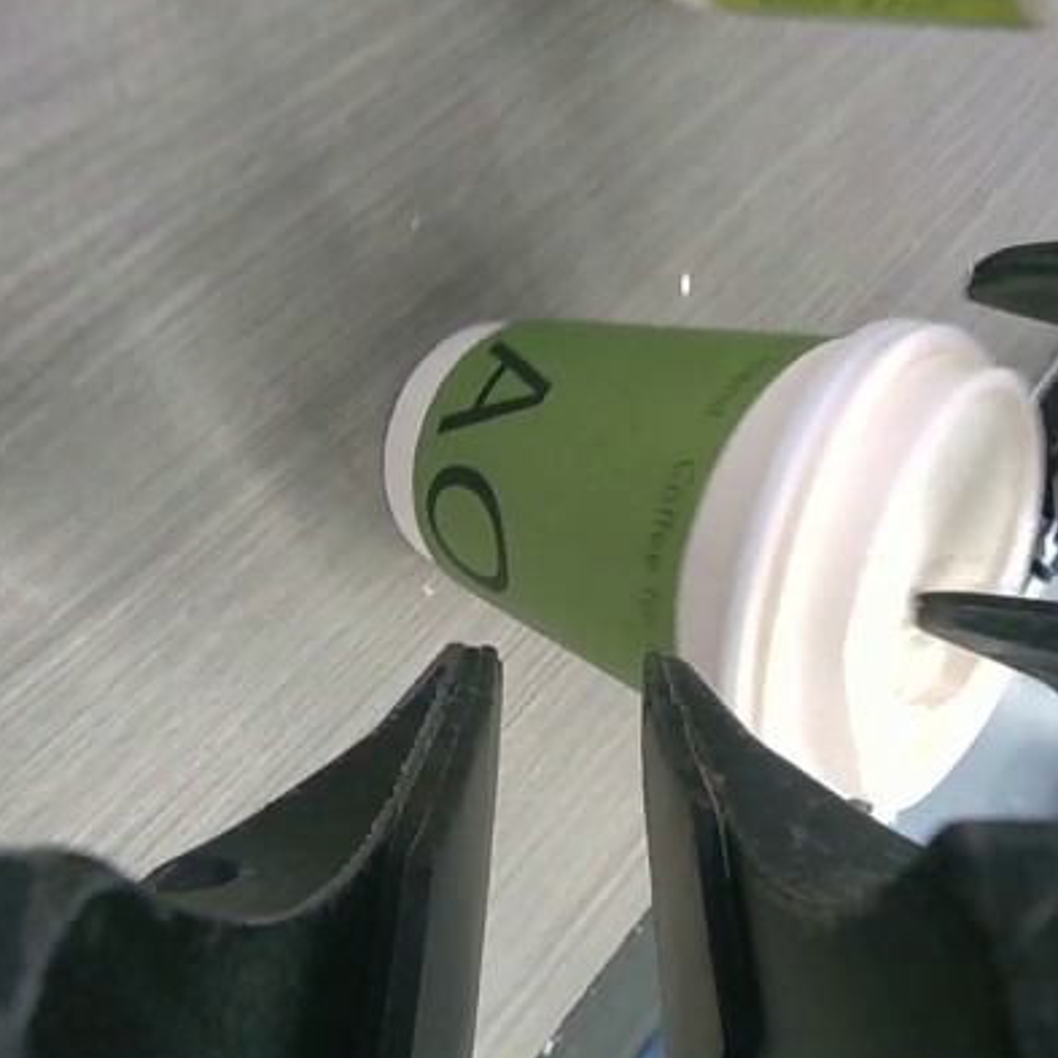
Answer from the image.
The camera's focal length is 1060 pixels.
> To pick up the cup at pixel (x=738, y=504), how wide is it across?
6.6 cm
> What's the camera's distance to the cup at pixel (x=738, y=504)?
15.8 cm
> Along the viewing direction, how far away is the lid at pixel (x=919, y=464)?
15.8 cm
